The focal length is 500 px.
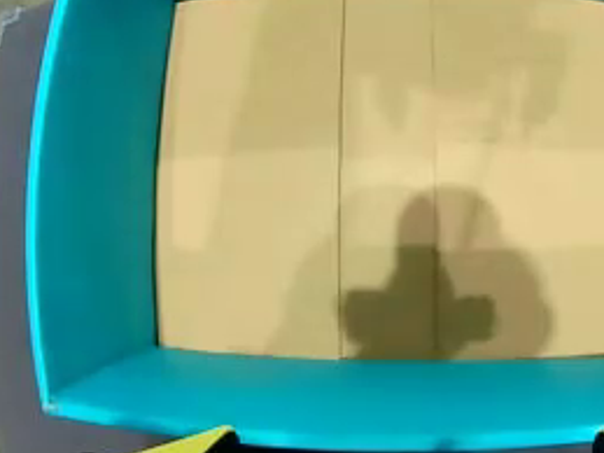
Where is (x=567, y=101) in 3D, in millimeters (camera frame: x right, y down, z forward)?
(186, -93, 309)

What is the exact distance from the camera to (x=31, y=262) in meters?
0.243

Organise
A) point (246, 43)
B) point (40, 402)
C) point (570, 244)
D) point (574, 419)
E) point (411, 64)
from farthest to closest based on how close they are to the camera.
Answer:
point (40, 402)
point (246, 43)
point (411, 64)
point (570, 244)
point (574, 419)

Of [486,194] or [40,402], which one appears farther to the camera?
[40,402]

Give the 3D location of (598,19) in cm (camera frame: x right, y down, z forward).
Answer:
(21.6, -16.4, 30.4)

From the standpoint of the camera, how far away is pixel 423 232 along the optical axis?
12.94 inches

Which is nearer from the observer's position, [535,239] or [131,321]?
[535,239]

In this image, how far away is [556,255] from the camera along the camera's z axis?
0.307m

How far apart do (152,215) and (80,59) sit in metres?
0.138

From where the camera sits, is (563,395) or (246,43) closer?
(563,395)

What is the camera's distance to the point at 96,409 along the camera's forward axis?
0.230 metres

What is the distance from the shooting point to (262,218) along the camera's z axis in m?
0.355

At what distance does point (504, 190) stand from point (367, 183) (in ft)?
0.314

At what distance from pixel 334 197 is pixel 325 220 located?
0.057 feet

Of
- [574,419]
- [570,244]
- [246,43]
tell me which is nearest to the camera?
[574,419]

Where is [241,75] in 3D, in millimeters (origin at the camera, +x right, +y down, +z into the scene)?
(-49, -113, 363)

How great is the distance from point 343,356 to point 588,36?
301 mm

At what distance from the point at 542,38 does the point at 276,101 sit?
0.202 m

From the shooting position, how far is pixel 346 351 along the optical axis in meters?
0.337

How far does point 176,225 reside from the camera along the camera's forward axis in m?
0.370

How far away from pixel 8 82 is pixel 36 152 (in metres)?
0.270

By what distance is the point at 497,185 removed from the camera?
0.318 metres

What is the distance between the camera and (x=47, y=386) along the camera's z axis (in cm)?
23.9
